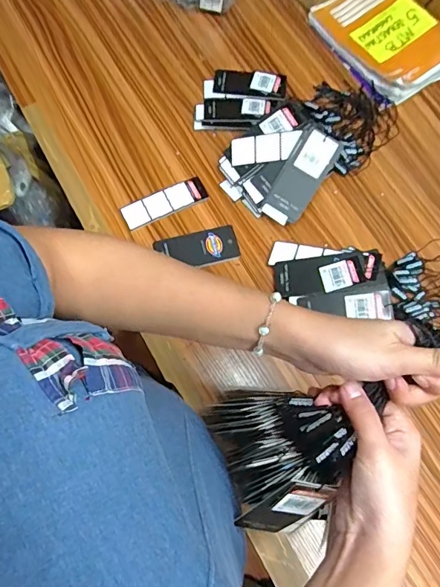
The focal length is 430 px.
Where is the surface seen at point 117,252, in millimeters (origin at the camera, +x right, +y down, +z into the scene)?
(-78, -29, 326)

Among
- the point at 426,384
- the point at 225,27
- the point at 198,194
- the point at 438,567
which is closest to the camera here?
the point at 426,384

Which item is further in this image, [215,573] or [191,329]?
[191,329]

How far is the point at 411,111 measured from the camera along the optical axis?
2.271 ft

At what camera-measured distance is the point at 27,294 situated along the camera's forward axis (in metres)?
0.274

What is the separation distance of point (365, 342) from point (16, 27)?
2.570ft

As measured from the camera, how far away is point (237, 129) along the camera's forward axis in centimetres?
65.2

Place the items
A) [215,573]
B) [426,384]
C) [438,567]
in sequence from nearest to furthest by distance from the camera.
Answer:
[215,573] → [426,384] → [438,567]

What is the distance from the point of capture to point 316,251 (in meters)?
0.574

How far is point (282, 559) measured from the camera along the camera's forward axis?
46.1 centimetres

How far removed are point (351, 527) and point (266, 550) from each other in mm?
219

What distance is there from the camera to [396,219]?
633 millimetres

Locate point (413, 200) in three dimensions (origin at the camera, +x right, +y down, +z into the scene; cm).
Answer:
(27.2, -12.7, 64.6)

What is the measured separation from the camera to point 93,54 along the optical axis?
2.352ft

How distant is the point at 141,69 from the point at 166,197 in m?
0.228

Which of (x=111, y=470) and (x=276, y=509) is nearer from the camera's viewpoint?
(x=111, y=470)

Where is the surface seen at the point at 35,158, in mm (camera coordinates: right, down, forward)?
(-317, -225, 755)

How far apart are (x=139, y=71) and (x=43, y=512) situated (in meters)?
0.689

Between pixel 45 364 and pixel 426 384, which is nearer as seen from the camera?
pixel 45 364

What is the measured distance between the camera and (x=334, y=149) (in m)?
0.586

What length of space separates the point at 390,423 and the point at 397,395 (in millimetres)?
24

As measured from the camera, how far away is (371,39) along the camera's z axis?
0.728 meters

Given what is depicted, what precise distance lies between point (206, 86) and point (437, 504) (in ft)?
2.133
